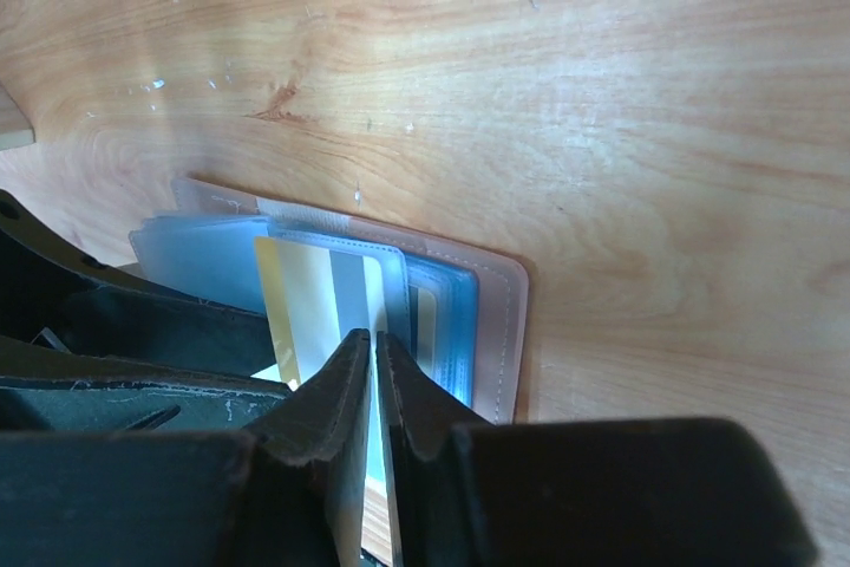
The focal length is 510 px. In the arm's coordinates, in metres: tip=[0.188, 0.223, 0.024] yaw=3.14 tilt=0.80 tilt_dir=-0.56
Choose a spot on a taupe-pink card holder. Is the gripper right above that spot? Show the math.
Taupe-pink card holder: pixel (203, 197)
Going straight down, the gripper lands at: (396, 318)
Gap right in the image: about -0.101 m
Gap up in the image: about 0.019 m
Image right, in the arm's axes = (cos(yaw), sin(yaw)) = (cos(3.14), sin(3.14)) = (-1.000, 0.002)
Image up, in the arm's axes = (-sin(yaw), cos(yaw)) = (-0.002, -1.000)
Move = gap right * image right + gap up * image up = -0.101 * (-1.000, 0.002) + 0.019 * (-0.002, -1.000) = (0.101, -0.019) m
Target = tip + move = (0.188, 0.223) + (0.101, -0.019) = (0.289, 0.204) m
Length of the move = sqrt(0.101^2 + (-0.019)^2) = 0.103 m
Lined up (within 0.02 m)? 0.103 >= 0.02, so no
